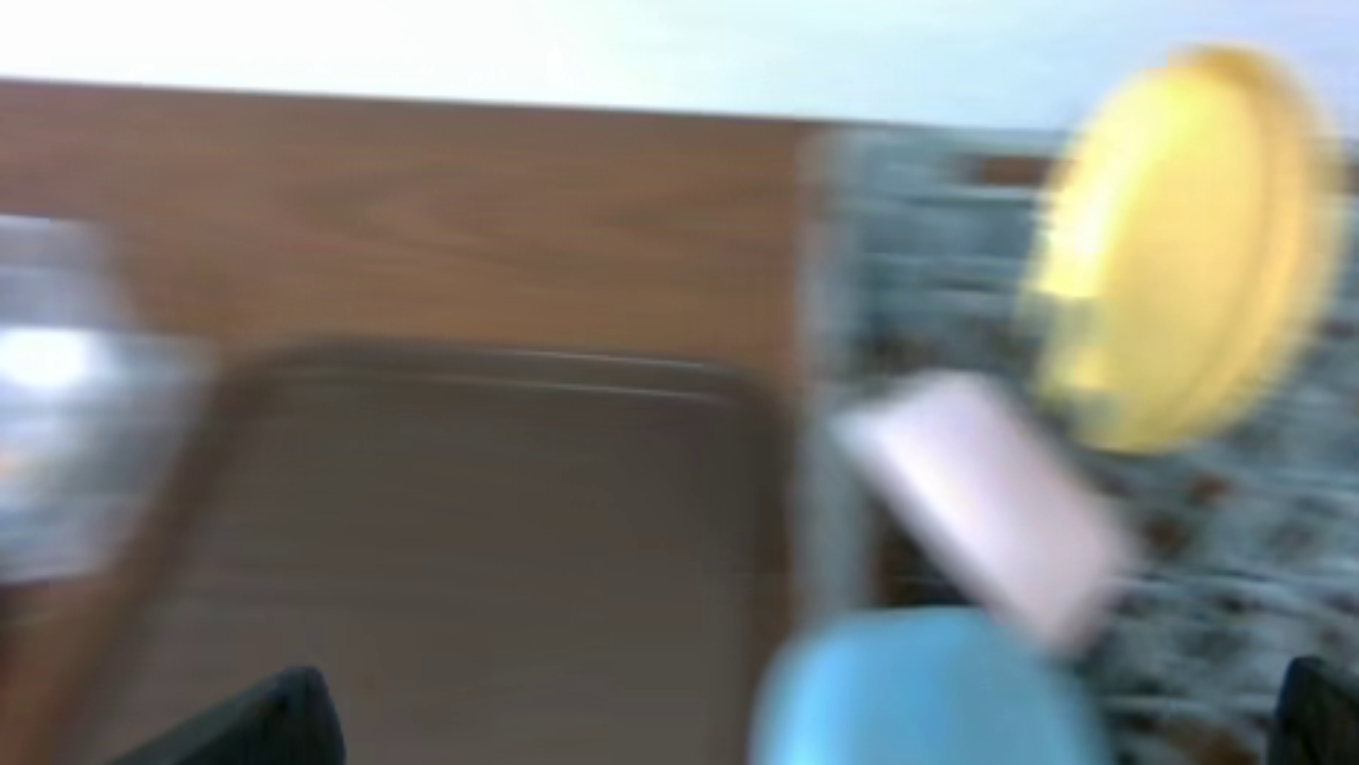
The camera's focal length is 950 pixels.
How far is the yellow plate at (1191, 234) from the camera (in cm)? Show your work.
Physical size ≈ 17.2 cm
Opposite edges: (1082, 434), (1283, 67)
Size in the image = √((1283 - 1082)² + (434 - 67)²) = 418 px
Distance from the camera = focal length · physical size / size in the image = 950 · 17.2 / 418 = 39.1 cm
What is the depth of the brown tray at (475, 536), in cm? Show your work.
Physical size ≈ 27.8 cm
Opposite edges: (141, 621), (759, 660)
Size in the image = √((759 - 141)² + (660 - 621)²) = 619 px
Distance from the camera = focal length · physical size / size in the image = 950 · 27.8 / 619 = 42.7 cm
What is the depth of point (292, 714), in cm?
8.8
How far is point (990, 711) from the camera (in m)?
0.296
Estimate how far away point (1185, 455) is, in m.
0.472
